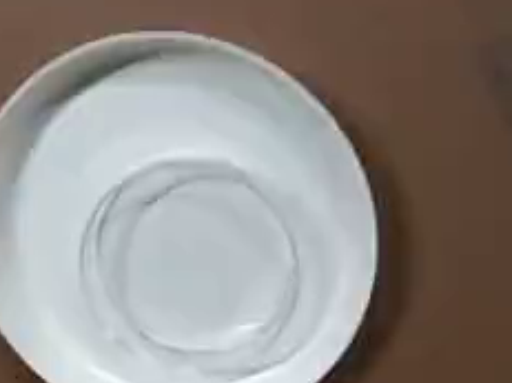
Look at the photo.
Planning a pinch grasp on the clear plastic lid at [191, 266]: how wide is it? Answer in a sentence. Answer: The real-world width of the clear plastic lid at [191, 266] is close to 10 cm.
